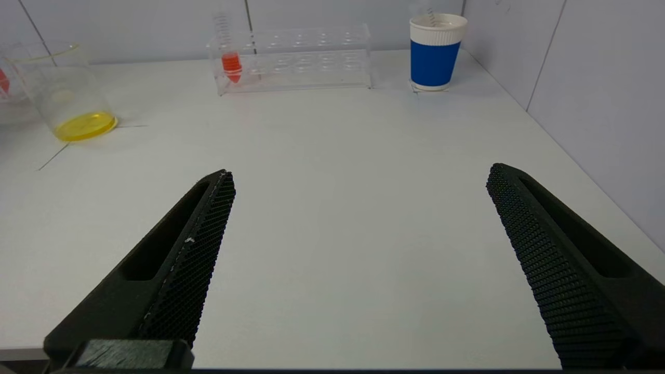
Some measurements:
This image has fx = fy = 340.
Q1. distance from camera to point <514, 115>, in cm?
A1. 43.9 centimeters

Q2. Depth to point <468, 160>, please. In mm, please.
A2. 368 millimeters

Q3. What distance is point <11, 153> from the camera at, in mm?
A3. 415 millimeters

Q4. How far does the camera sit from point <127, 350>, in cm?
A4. 6.0 centimeters

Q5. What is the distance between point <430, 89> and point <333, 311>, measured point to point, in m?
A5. 0.381 meters

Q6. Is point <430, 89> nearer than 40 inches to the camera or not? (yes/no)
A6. yes

